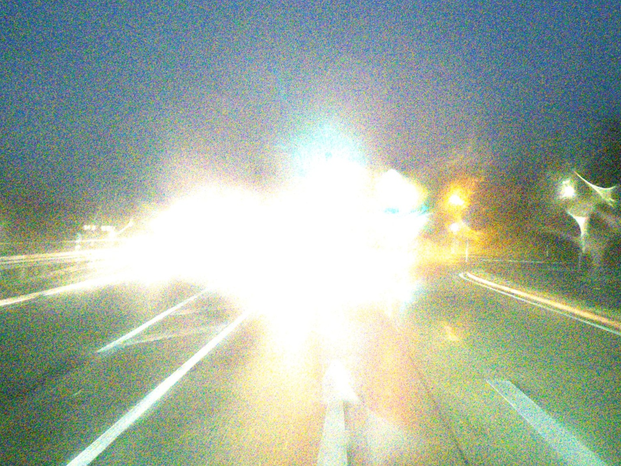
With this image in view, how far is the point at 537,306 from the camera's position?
1562 centimetres

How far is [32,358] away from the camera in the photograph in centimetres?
870

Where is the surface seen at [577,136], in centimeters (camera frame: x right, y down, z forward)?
(1301, -448, 3338)

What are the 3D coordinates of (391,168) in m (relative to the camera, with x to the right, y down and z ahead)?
(5.08, -3.84, 43.64)

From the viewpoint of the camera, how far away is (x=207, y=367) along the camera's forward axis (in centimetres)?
807

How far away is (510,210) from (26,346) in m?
66.8

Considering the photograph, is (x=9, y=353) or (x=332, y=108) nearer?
(x=9, y=353)

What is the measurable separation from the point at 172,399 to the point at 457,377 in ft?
9.79

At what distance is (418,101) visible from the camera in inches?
1687

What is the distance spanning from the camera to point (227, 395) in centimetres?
678

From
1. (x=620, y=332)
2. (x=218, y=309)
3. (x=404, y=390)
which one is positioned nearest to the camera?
(x=404, y=390)

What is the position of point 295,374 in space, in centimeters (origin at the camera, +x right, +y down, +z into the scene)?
(-16, 148, 773)

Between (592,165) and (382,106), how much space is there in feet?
47.0

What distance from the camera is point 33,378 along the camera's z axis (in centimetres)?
748

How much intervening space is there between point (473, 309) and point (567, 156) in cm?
2186

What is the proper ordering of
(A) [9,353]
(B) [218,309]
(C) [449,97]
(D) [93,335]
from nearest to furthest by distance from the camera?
1. (A) [9,353]
2. (D) [93,335]
3. (B) [218,309]
4. (C) [449,97]

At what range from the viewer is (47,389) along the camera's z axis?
23.5 feet

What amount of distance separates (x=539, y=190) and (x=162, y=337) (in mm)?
27543

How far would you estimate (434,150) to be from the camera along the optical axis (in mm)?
43137

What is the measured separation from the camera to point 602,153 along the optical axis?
33011mm

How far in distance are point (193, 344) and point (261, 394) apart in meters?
2.68

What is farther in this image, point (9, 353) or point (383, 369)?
point (9, 353)

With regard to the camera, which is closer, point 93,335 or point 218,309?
point 93,335
